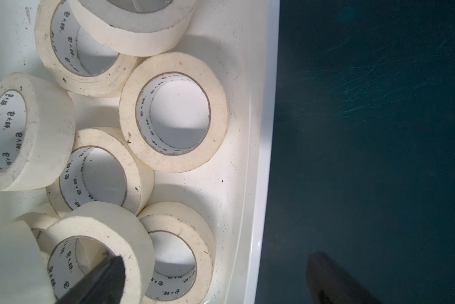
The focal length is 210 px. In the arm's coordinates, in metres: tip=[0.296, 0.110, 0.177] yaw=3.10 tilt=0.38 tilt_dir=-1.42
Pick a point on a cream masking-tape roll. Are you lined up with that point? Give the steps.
Cream masking-tape roll: pixel (28, 121)
Where the gripper would land: (221, 186)
Error right in the picture ≈ -0.186 m
Error up in the picture ≈ 0.069 m
Picture right, in the arm's axes = (cos(yaw), sin(yaw)) = (cos(3.10), sin(3.10)) = (-0.999, 0.042)
Picture up, in the arm's axes = (-sin(yaw), cos(yaw)) = (-0.042, -0.999)
Move = error right * picture right + error up * picture up = -0.186 * (-0.999, 0.042) + 0.069 * (-0.042, -0.999) = (0.183, -0.077) m
Goal = tip + move = (0.296, 0.110) + (0.183, -0.077) = (0.479, 0.033) m
Length of the move = sqrt(0.183^2 + (-0.077)^2) = 0.199 m
Lined up (within 0.02 m)? 0.199 >= 0.02, so no
